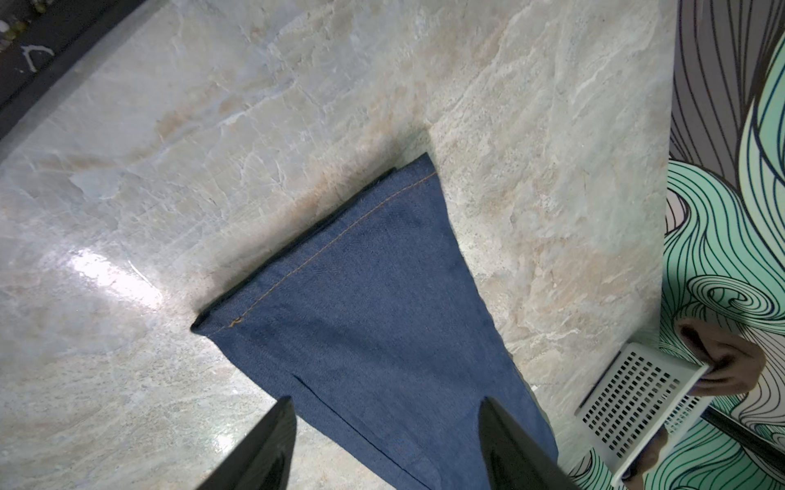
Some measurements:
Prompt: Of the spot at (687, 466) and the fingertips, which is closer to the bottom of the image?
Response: The spot at (687, 466) is nearer the bottom of the image than the fingertips.

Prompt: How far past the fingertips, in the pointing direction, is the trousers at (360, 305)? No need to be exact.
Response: 0.11 m along the approach axis.

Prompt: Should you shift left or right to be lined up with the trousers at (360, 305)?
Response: Confirmed: left.

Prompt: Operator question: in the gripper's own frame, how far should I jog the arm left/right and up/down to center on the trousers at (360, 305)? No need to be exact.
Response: You'd move 0.02 m to the left and 0.05 m down.

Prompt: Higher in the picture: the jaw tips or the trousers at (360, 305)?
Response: In the picture, the trousers at (360, 305) appears higher than the jaw tips.

